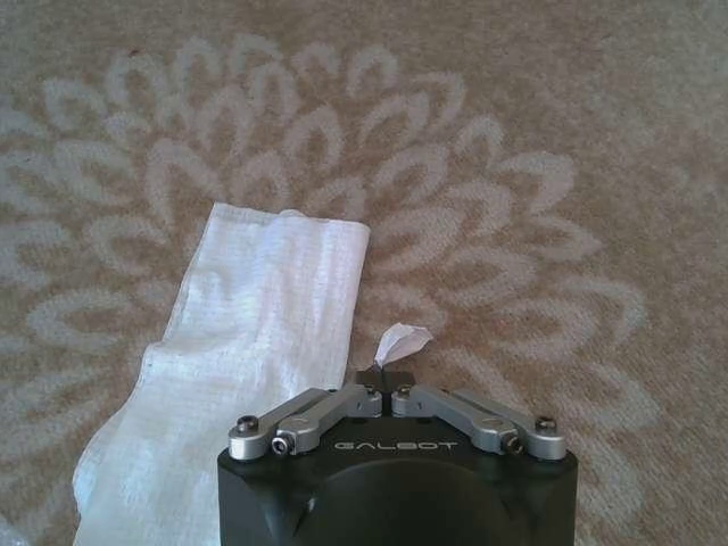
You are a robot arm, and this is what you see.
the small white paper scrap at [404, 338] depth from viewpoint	0.237m
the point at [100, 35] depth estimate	0.319m
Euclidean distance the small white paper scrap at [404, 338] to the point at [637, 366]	0.132m
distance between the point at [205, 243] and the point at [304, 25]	0.194m
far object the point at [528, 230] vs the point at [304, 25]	the point at [304, 25]
